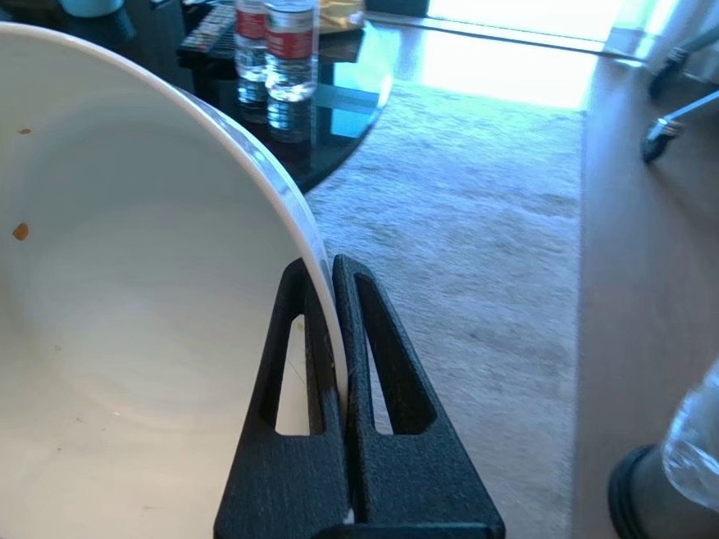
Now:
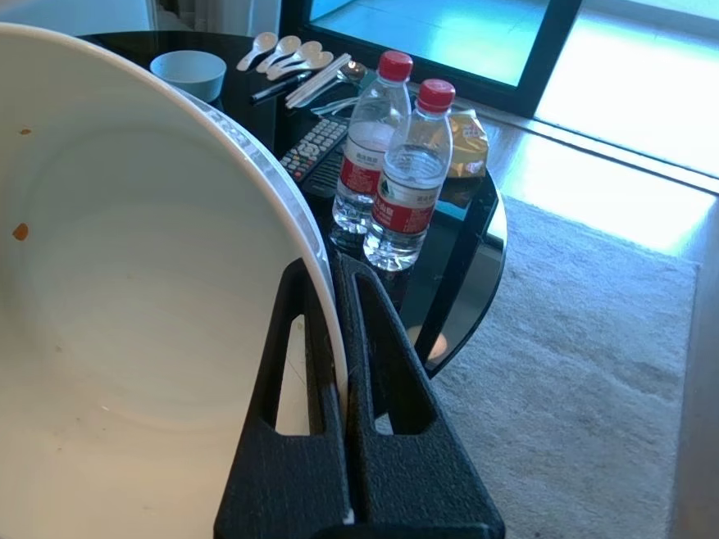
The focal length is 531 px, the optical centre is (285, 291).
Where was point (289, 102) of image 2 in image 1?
[186, 0]
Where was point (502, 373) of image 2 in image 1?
[428, 224]
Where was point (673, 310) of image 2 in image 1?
[567, 149]
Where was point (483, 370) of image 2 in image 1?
[410, 224]
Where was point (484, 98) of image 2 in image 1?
[379, 4]
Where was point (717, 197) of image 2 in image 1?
[597, 56]
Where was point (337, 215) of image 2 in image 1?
[241, 71]
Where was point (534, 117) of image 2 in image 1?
[427, 15]
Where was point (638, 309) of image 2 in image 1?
[537, 153]
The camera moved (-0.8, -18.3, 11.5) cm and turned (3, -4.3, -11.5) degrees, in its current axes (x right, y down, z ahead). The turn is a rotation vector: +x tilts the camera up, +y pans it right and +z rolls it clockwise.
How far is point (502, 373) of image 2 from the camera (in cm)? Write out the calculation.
In image 1: (428, 224)
Lens distortion: small
Without the rotation = (428, 224) rotated by (-3, 4.3, 11.5) degrees = (479, 285)
Disparity in y = 285 - 373 = -88 px
Pixels from centre = 285 - 291 = -6 px
Depth = (focal length · move down - pixels from centre · move ahead) / disparity = (531 · (-18.3) - (-6) · 11.5) / (-88) = (-9717.3 - (-69)) / (-88) = -9648.3 / (-88) = 109.6 cm
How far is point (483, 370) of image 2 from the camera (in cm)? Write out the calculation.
In image 1: (410, 224)
Lens distortion: small
Without the rotation = (410, 224) rotated by (-3, 4.3, 11.5) degrees = (460, 281)
Disparity in y = 281 - 370 = -89 px
Pixels from centre = 281 - 291 = -10 px
Depth = (focal length · move down - pixels from centre · move ahead) / disparity = (531 · (-18.3) - (-10) · 11.5) / (-89) = (-9717.3 - (-115)) / (-89) = -9602.3 / (-89) = 107.9 cm
